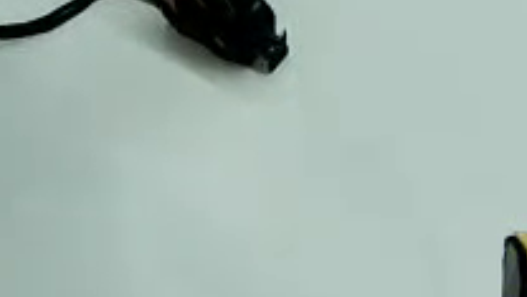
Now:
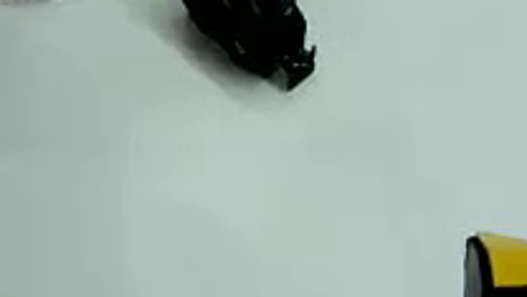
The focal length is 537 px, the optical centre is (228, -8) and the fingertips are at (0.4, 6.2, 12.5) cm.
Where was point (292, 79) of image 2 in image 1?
[271, 64]
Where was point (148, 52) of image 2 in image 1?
[141, 65]
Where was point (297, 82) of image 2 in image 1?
[276, 66]
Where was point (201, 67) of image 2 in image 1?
[192, 70]
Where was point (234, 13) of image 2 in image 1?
[211, 13]
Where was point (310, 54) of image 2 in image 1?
[282, 38]
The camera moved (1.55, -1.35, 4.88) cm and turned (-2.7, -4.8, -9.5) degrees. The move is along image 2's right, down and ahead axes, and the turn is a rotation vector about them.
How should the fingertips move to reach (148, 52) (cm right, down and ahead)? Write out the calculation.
Same point in image 1: (141, 65)
Lens distortion: small
With the camera's turn undone = (141, 65) rotated by (2.7, 4.8, 9.5) degrees = (178, 27)
Disparity in x = 178 - 148 = 30 px
Pixels from centre = 178 - 228 = -50 px
Depth = (focal length * move right - pixels from centre * move ahead) / disparity = (537 * 1.55 - (-50) * 4.88) / 30 = (832.35 - (-244)) / 30 = 1076.35 / 30 = 35.9 cm
Right of the camera = (x - centre x) * depth / focal length = (148 - 228) * 35.9 / 537 = -5.3 cm
Down from the camera = (y - centre y) * depth / focal length = (52 - (-8)) * 35.9 / 537 = 4.0 cm
From the fingertips = (right, down, depth) - fingertips = (-5.3, 4.0, 35.9) - (0.4, 6.2, 12.5) = (-5.7, -2.2, 23.4) cm
Between the fingers? no
